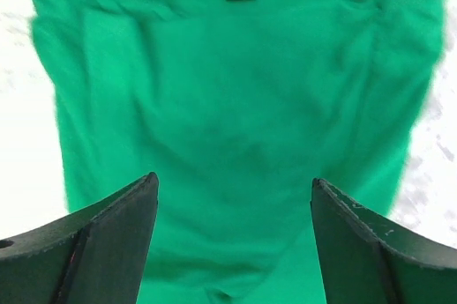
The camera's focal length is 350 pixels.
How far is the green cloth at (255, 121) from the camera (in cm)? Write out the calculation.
Physical size ≈ 22.1 cm
Opposite edges: (58, 121), (414, 121)
Size in pixels = 414 - 58 = 356 px
Depth = focal length × physical size / size in pixels = 350 × 22.1 / 356 = 21.7 cm
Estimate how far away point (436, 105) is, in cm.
23.5
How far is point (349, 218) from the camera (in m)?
0.098
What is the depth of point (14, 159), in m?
0.197
